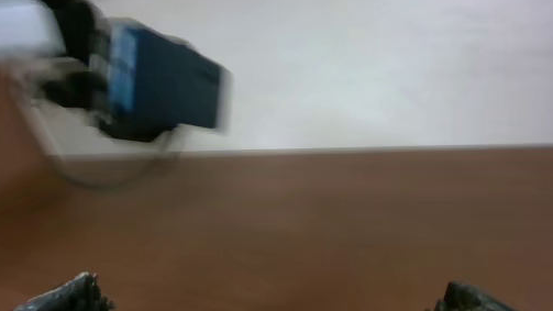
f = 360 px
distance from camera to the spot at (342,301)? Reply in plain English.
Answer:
The spot at (342,301) is at a depth of 33.3cm.
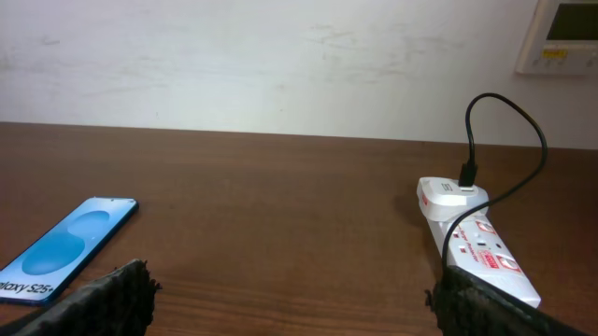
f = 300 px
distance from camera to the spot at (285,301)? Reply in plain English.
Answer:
The spot at (285,301) is at a depth of 28.2cm.
